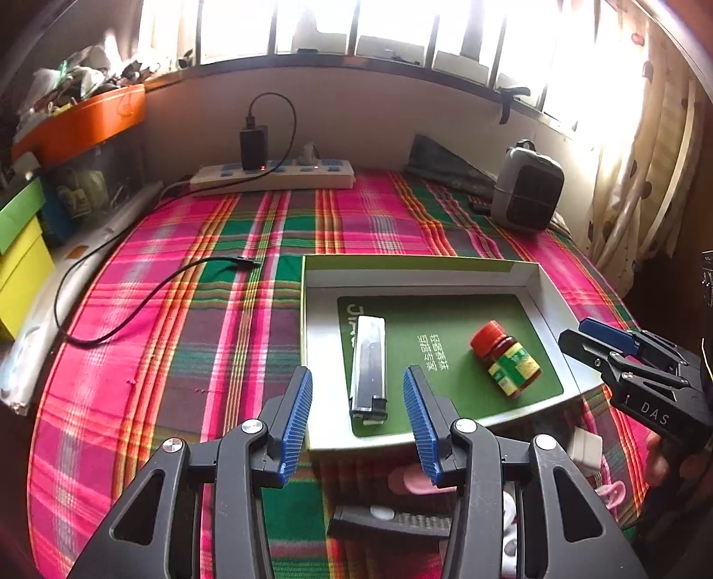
<question>Which direction on screen, down or up, brings the red-capped bottle at (506, 360) to the dark remote-like bar at (392, 521)?</question>
<answer>Down</answer>
<question>Which side of the image would the red-capped bottle at (506, 360) move toward on its way to the dark remote-like bar at (392, 521), the left or the right?</question>
<answer>Left</answer>
<question>Which way along the image's horizontal axis does the red-capped bottle at (506, 360) need to go to meet the silver lighter at (368, 365)? Reply with left or right.</question>
<answer>Left</answer>
<question>quick one: in the image, would the silver lighter at (368, 365) go down or up to get to the dark remote-like bar at (392, 521)?</question>
<answer>Down</answer>
<question>With respect to the image's vertical axis, is the red-capped bottle at (506, 360) displaced down or up from the shallow box lid at (419, 267)?</question>
<answer>Down</answer>
